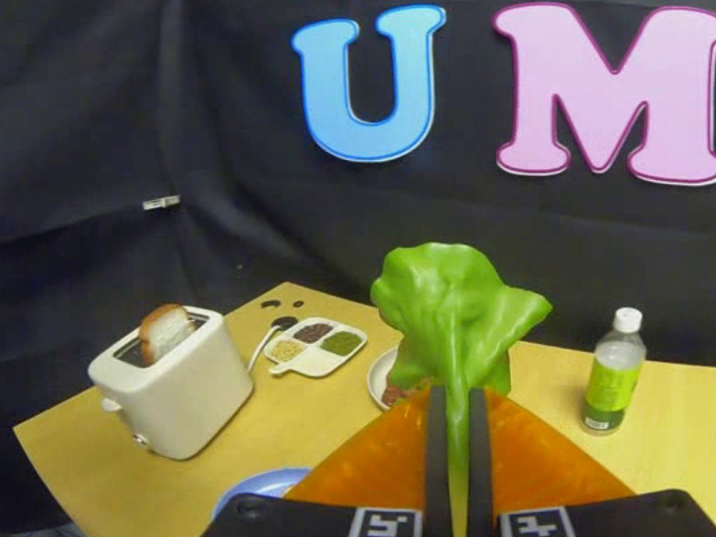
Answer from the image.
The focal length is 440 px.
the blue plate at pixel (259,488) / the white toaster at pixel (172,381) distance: 18 centimeters.
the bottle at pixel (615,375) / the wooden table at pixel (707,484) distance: 20 centimeters.
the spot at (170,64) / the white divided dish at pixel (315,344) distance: 95 centimeters.
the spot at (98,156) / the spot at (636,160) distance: 122 centimeters.
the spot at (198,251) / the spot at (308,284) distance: 41 centimeters.
